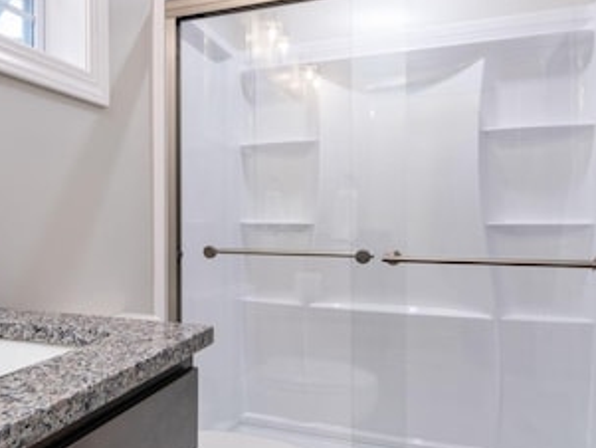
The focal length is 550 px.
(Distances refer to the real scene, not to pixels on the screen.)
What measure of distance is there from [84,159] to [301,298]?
1118 mm

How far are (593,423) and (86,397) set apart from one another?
6.64 ft

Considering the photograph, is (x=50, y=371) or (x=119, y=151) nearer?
(x=50, y=371)

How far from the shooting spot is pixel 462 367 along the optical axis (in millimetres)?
2260

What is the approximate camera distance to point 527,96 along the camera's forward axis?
227 centimetres

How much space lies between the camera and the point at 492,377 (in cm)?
224

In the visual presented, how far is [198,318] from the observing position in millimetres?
2059

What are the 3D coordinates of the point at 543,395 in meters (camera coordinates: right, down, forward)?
(0.88, 0.64, 2.20)

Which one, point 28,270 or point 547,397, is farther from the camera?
point 547,397

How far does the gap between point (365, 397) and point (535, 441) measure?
0.61 metres

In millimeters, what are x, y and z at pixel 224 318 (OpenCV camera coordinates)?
(-311, 386, 2222)

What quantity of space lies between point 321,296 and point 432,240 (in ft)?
1.54

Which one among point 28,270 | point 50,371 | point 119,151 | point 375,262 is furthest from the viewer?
point 375,262

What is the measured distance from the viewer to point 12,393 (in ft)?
1.73

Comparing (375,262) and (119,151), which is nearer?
(119,151)

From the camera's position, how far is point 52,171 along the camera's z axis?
1.36m

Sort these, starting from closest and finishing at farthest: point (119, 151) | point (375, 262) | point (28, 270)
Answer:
1. point (28, 270)
2. point (119, 151)
3. point (375, 262)

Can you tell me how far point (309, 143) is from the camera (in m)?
2.30

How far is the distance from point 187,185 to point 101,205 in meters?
0.46

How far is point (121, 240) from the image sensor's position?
67.3 inches

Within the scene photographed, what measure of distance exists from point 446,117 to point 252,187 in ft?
2.62

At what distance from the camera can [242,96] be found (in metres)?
2.34

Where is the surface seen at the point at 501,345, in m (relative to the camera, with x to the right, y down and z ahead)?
(0.75, 0.47, 2.26)
